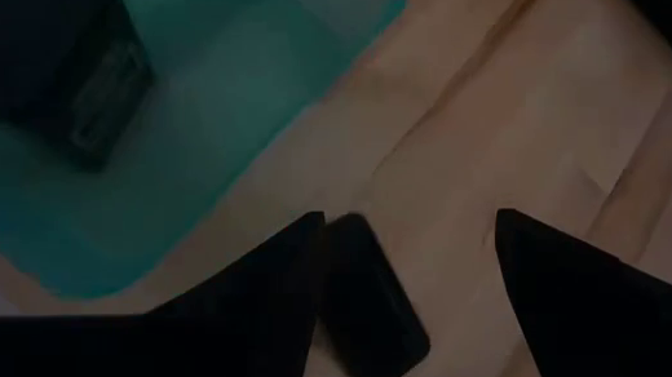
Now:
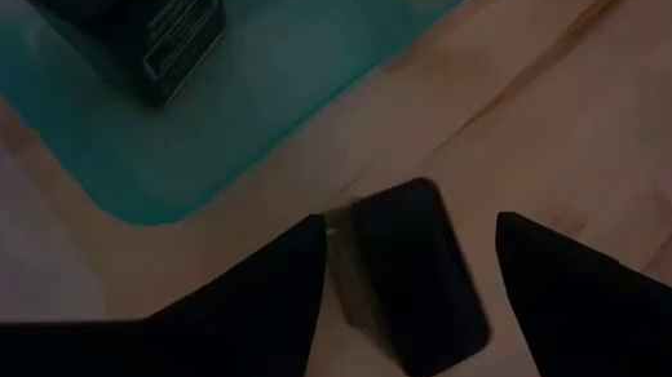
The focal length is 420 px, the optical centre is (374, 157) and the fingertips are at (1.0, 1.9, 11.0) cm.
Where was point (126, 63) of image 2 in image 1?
[54, 143]
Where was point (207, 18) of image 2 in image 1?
[134, 79]
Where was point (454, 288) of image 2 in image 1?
[394, 309]
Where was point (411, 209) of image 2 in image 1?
[349, 243]
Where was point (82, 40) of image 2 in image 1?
[11, 129]
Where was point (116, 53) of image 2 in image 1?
[45, 135]
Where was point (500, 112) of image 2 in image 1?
[434, 123]
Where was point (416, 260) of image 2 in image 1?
[358, 289]
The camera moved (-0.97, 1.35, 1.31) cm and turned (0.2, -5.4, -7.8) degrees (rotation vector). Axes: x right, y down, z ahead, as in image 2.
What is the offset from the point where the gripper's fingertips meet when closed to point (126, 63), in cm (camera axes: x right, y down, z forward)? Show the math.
Same point in image 1: (54, 143)
Lens distortion: small
Without the rotation = (54, 143) rotated by (-0.2, 5.4, 7.8) degrees = (117, 107)
Parallax in y = 107 - 63 = 44 px
Pixels from centre = 107 - 157 = -50 px
Depth = (focal length * move down - pixels from centre * move ahead) / parallax = (420 * 1.35 - (-50) * 1.31) / 44 = (567 - (-65.5)) / 44 = 632.5 / 44 = 14.4 cm
Right of the camera = (x - centre x) * depth / focal length = (126 - 374) * 14.4 / 420 = -8.5 cm
Down from the camera = (y - centre y) * depth / focal length = (63 - 157) * 14.4 / 420 = -3.2 cm
Offset = (right, down, depth) - fingertips = (-8.5, -3.2, 14.4) - (1.0, 1.9, 11.0) = (-9.5, -5.1, 3.4) cm
Between the fingers? no
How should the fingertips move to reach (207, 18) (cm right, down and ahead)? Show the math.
Same point in image 1: (134, 79)
Lens distortion: small
Without the rotation = (134, 79) rotated by (-0.2, 5.4, 7.8) degrees = (196, 56)
Parallax in y = 56 - 18 = 38 px
Pixels from centre = 56 - 157 = -101 px
Depth = (focal length * move down - pixels from centre * move ahead) / parallax = (420 * 1.35 - (-101) * 1.31) / 38 = (567 - (-132.31)) / 38 = 699.31 / 38 = 18.4 cm
Right of the camera = (x - centre x) * depth / focal length = (207 - 374) * 18.4 / 420 = -7.3 cm
Down from the camera = (y - centre y) * depth / focal length = (18 - 157) * 18.4 / 420 = -6.1 cm
Offset = (right, down, depth) - fingertips = (-7.3, -6.1, 18.4) - (1.0, 1.9, 11.0) = (-8.3, -8.0, 7.4) cm
Between the fingers? no
